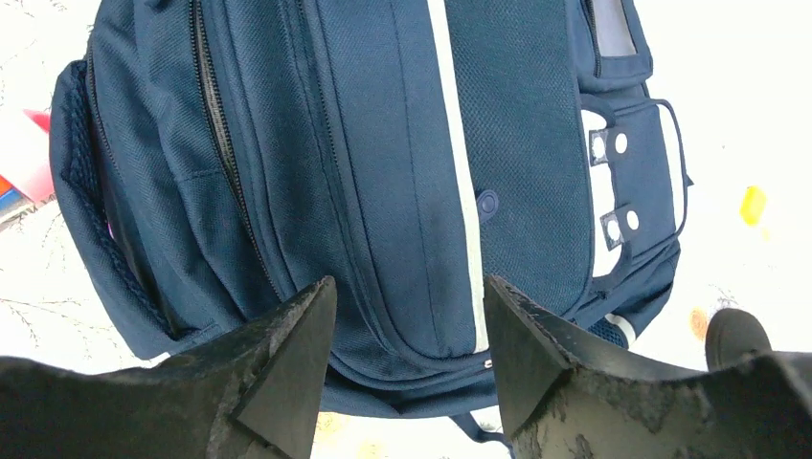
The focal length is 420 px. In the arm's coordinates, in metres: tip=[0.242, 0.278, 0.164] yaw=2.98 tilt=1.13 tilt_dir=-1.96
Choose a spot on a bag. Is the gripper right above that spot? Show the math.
Bag: pixel (404, 147)
Where the gripper would land: (376, 290)
Gap right in the picture: about 0.005 m
Gap up in the picture: about 0.060 m
Picture right, in the arm's axes = (cos(yaw), sin(yaw)) = (cos(2.98), sin(2.98)) = (-0.987, 0.161)
Picture up, in the arm's axes = (-sin(yaw), cos(yaw)) = (-0.161, -0.987)
Move = gap right * picture right + gap up * picture up = 0.005 * (-0.987, 0.161) + 0.060 * (-0.161, -0.987) = (-0.015, -0.058) m
Goal = tip + move = (0.242, 0.278) + (-0.015, -0.058) = (0.227, 0.220) m
Length of the move = sqrt((-0.015)^2 + (-0.058)^2) = 0.060 m
Lined up (within 0.02 m)? 0.060 >= 0.02, so no
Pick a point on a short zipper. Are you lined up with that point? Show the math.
Short zipper: pixel (204, 67)
Where the gripper would land: (376, 290)
Gap right in the picture: about -0.075 m
Gap up in the picture: about 0.086 m
Picture right, in the arm's axes = (cos(yaw), sin(yaw)) = (cos(2.98), sin(2.98)) = (-0.987, 0.161)
Picture up, in the arm's axes = (-sin(yaw), cos(yaw)) = (-0.161, -0.987)
Move = gap right * picture right + gap up * picture up = -0.075 * (-0.987, 0.161) + 0.086 * (-0.161, -0.987) = (0.060, -0.097) m
Goal = tip + move = (0.242, 0.278) + (0.060, -0.097) = (0.302, 0.181) m
Length of the move = sqrt(0.060^2 + (-0.097)^2) = 0.114 m
Lined up (within 0.02 m)? 0.114 >= 0.02, so no
